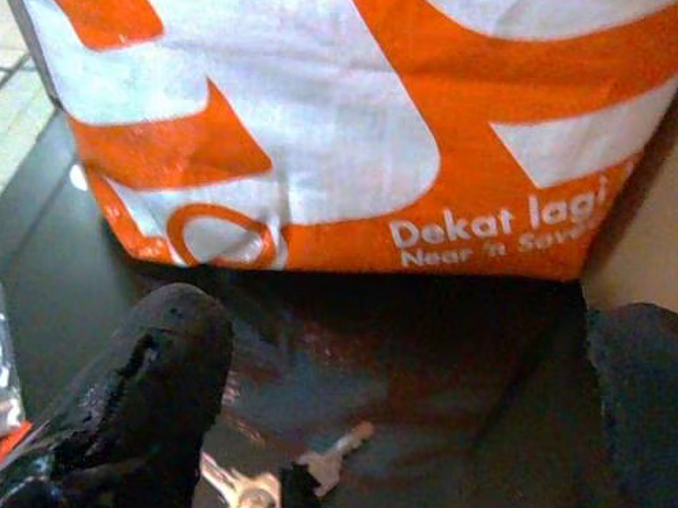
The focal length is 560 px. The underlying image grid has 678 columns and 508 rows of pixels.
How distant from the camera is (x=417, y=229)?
262mm

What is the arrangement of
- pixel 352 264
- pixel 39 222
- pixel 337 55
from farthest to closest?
pixel 39 222
pixel 352 264
pixel 337 55

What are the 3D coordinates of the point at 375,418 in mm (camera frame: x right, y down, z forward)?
(18, 81, 267)

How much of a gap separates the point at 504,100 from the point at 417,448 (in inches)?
6.29

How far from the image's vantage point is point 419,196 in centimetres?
24.7

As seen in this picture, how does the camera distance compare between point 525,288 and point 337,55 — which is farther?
point 525,288

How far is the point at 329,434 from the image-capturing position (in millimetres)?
260

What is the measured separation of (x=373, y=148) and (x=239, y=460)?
0.15 meters

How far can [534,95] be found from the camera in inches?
8.13

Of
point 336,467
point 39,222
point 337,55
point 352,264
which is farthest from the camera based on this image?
point 39,222

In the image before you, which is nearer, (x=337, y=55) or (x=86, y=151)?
(x=337, y=55)

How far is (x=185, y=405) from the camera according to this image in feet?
0.26

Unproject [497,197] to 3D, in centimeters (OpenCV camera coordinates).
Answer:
(7.1, -2.5, 24.3)

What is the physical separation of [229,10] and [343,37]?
42mm

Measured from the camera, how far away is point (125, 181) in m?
0.29

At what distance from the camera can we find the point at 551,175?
23.3cm

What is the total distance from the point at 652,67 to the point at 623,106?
0.054 ft

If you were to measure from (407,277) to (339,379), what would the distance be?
0.08m

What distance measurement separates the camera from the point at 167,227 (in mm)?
294

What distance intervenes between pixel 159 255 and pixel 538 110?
21.3 centimetres

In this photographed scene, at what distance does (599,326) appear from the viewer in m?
0.10

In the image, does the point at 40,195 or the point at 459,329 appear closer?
the point at 459,329

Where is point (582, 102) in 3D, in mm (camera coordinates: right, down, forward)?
(93, -58, 208)
